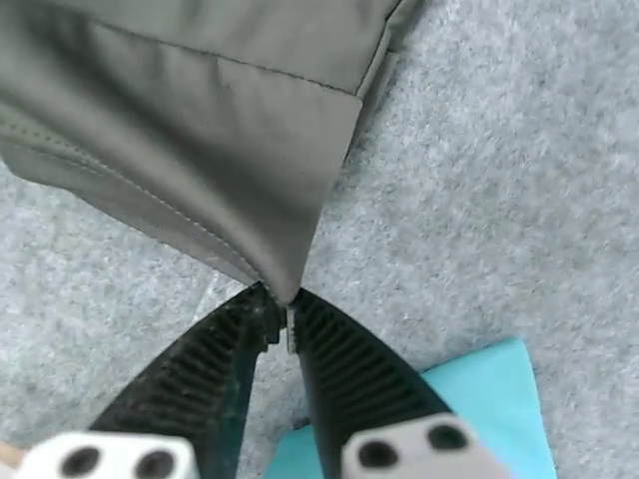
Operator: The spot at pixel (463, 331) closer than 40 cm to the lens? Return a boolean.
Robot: true
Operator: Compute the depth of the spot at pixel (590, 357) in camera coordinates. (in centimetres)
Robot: Its depth is about 23.0 cm.
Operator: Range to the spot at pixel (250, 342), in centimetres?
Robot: Maybe 11.1 cm.
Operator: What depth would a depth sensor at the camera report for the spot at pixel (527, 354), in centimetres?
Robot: 21.1 cm, roughly.
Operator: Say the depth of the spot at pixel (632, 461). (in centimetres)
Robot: Around 25.9 cm.
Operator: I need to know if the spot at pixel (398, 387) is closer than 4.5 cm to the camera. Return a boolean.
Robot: false
